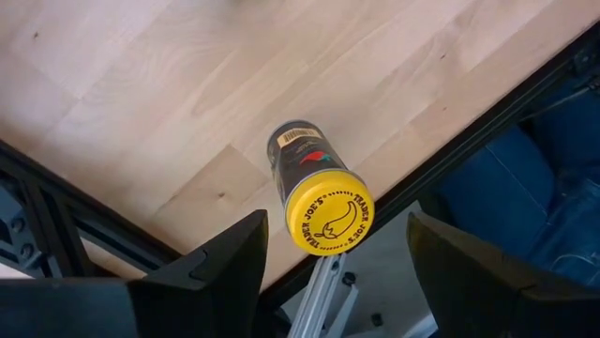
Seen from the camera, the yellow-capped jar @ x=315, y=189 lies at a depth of 15.6 centimeters.
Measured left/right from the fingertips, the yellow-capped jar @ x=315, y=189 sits 0.4 centimeters to the left.
